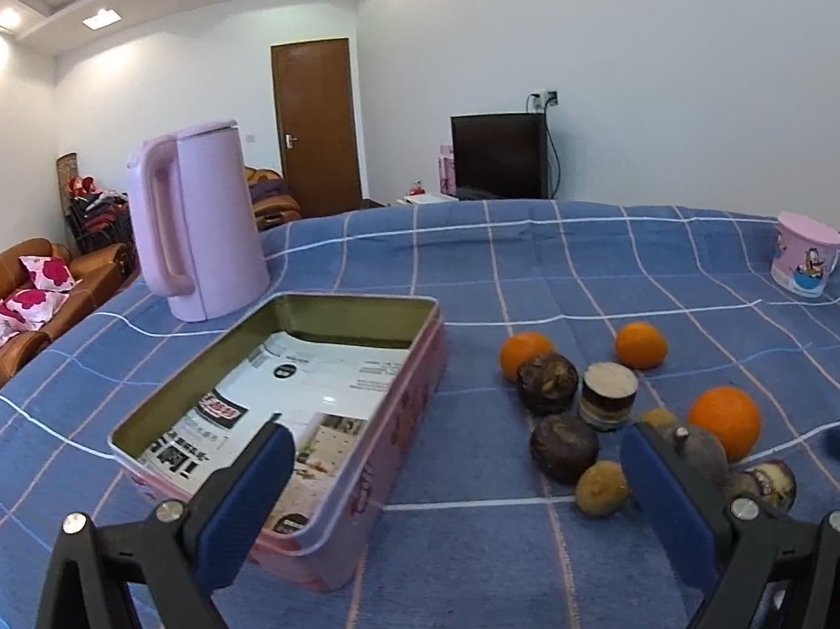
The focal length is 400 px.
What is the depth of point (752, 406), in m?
0.174
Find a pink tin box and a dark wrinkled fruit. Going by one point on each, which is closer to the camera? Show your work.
Pink tin box: at (321, 555), depth ≈ 12.5 cm
Dark wrinkled fruit: at (548, 380), depth ≈ 22.8 cm
Compare the depths: 12.5 < 22.8
Closer: pink tin box
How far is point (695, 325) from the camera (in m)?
0.315
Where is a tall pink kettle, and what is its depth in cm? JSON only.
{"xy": [199, 246], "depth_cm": 35.5}
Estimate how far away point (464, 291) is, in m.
0.402
